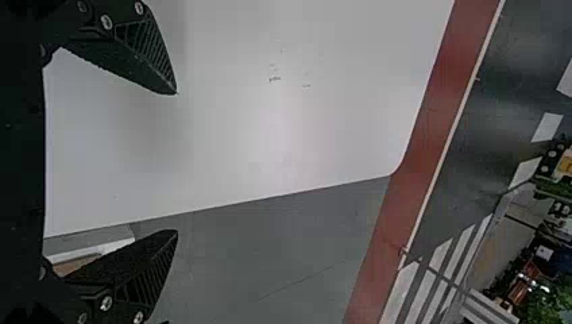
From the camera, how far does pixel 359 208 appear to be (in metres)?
2.169

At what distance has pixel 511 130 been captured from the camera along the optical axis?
13.428 ft

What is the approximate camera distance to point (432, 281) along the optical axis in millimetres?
4296

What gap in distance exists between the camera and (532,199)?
7.176 meters

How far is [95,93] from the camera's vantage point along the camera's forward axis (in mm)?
207

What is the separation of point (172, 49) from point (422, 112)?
2.300 m

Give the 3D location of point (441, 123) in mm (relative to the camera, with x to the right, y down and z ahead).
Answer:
(1316, -324, 2534)

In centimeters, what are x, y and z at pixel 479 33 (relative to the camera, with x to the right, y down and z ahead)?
(153.1, -103.4, 234.9)

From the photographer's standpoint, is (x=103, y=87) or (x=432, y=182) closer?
(x=103, y=87)

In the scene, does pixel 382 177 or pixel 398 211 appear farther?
pixel 398 211

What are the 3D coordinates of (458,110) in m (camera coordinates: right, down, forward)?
(1.523, -0.461, 2.646)

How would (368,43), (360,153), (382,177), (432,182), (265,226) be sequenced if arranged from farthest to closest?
(432,182) > (382,177) > (265,226) > (360,153) > (368,43)

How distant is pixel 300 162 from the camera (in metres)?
0.369

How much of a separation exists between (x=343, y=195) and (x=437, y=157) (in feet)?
4.390

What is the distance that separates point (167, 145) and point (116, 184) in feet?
0.169

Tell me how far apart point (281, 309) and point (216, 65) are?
6.833 ft

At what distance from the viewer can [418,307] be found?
433.9 cm

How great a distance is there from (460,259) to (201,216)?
5206 millimetres

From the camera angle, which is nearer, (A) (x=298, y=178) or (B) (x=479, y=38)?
(A) (x=298, y=178)

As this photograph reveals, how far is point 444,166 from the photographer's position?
2948mm

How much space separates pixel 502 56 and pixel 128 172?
3.577 m

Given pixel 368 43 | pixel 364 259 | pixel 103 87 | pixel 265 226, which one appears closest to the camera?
pixel 103 87

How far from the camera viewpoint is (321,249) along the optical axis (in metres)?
2.048
